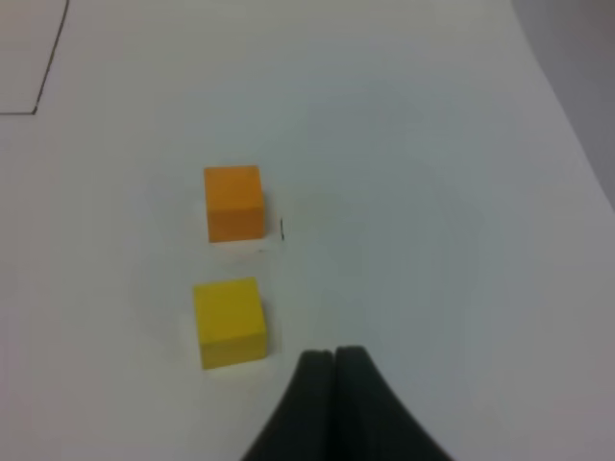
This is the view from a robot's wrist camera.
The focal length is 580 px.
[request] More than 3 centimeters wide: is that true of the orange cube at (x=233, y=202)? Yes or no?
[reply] Yes
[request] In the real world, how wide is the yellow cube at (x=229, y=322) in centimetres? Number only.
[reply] 4.1
